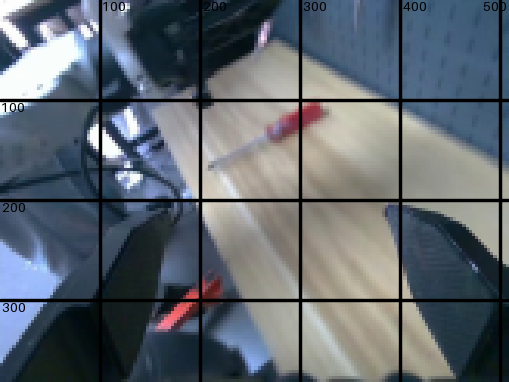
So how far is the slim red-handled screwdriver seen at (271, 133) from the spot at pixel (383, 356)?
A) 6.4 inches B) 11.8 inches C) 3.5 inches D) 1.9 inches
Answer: B
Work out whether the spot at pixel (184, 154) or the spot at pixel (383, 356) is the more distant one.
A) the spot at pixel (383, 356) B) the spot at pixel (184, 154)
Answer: B
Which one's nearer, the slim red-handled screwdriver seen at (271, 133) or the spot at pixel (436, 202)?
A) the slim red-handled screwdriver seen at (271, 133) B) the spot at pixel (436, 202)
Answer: B
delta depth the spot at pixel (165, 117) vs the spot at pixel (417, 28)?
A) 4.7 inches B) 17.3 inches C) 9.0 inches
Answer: C
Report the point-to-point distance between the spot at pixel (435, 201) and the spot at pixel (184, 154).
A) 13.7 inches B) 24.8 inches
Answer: A
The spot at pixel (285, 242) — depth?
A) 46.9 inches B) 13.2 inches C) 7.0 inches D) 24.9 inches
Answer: B
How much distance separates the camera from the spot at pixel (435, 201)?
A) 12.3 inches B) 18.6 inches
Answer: A
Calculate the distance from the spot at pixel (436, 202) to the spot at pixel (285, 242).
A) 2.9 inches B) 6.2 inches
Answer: B
